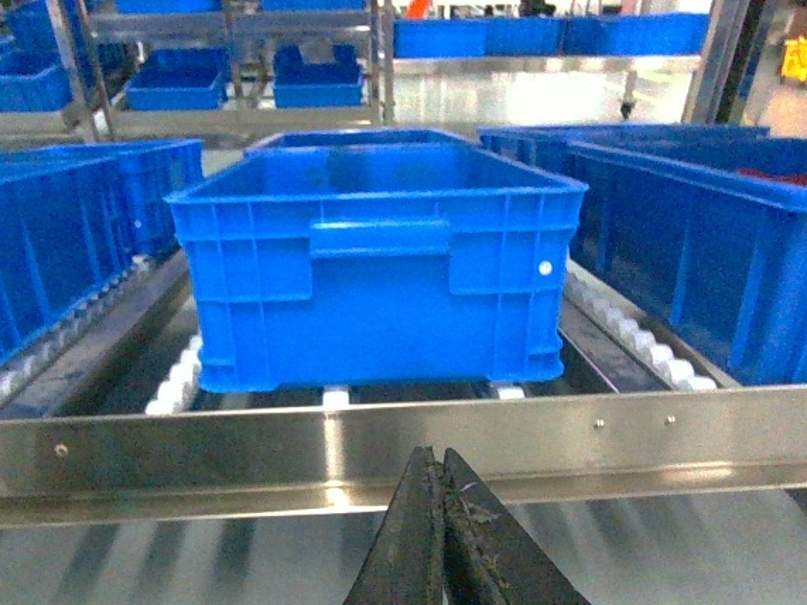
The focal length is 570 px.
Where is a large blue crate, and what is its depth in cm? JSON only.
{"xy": [356, 265], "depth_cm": 42.9}
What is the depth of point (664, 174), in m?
0.557
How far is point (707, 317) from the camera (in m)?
0.530
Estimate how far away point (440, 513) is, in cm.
8.1
